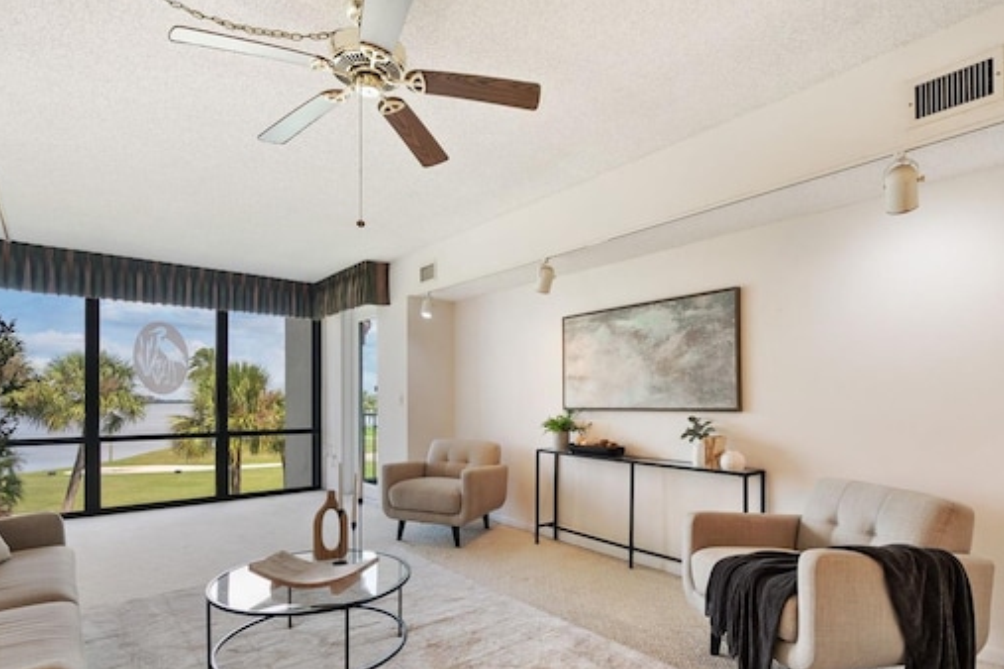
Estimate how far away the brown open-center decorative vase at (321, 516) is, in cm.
271.9
